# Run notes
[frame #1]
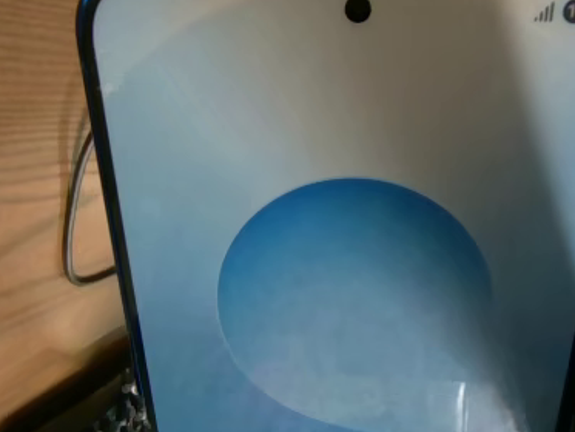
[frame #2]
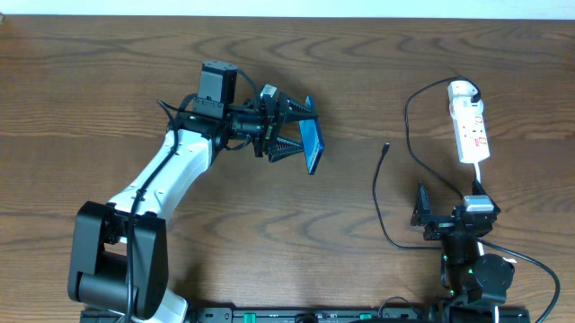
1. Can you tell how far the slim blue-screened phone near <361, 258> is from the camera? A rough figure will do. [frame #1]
About 8 cm from the camera.
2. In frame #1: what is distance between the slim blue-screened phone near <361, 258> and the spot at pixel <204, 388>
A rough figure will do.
I get 4 cm.
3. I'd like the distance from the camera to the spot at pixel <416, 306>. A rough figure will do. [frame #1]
About 8 cm from the camera.
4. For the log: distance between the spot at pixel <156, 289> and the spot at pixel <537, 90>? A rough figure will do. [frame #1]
Looks like 6 cm.
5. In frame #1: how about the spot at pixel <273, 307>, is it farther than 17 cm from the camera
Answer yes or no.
no
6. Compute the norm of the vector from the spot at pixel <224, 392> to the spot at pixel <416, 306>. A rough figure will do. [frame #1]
Roughly 4 cm.
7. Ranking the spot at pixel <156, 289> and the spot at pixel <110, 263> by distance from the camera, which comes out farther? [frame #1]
the spot at pixel <110, 263>
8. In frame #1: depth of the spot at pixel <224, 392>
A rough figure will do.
Around 9 cm.
